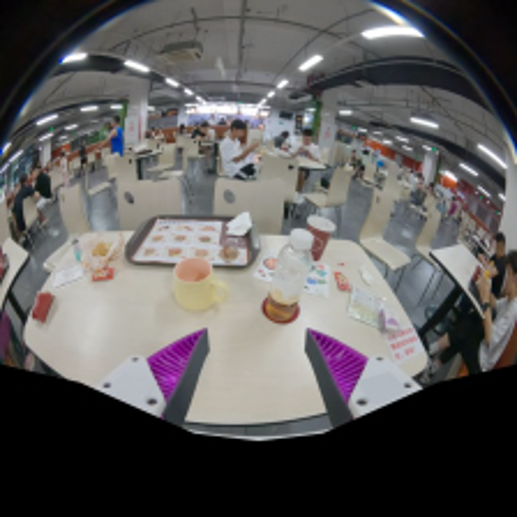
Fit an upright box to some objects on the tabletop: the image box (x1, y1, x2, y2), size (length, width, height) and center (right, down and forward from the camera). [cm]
- yellow mug: [173, 258, 228, 312]; [11.6, 9.5, 8.8]; [-12.6, 6.0, 43.7] cm

